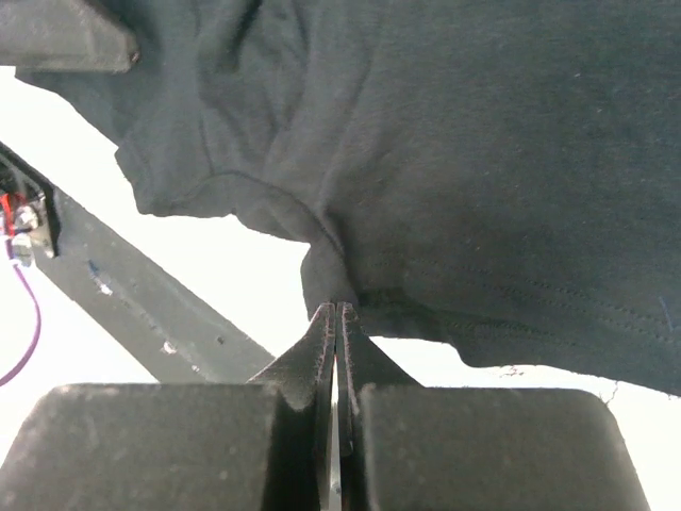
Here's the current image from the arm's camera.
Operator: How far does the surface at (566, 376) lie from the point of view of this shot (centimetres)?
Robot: 14 centimetres
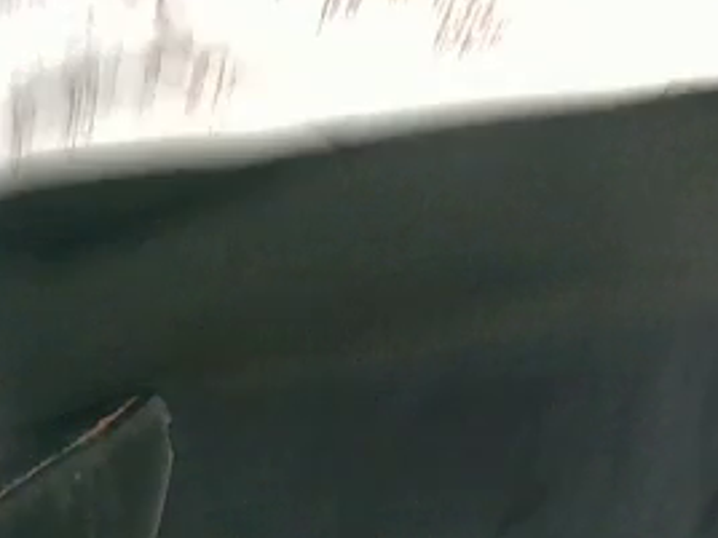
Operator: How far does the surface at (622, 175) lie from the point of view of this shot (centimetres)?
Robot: 16 centimetres
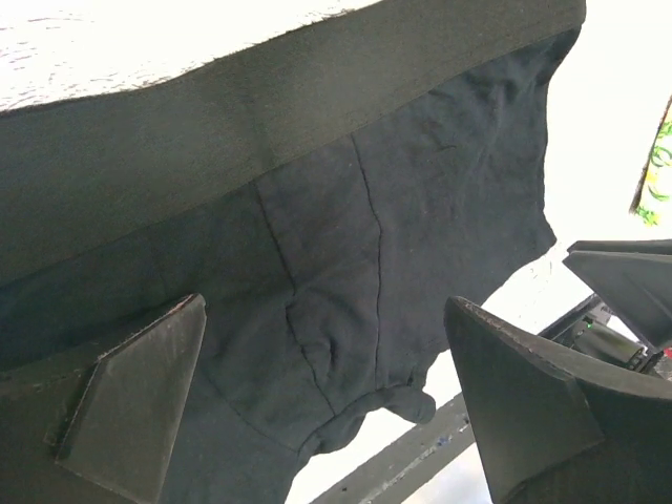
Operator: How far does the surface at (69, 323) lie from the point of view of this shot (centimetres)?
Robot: 13 centimetres
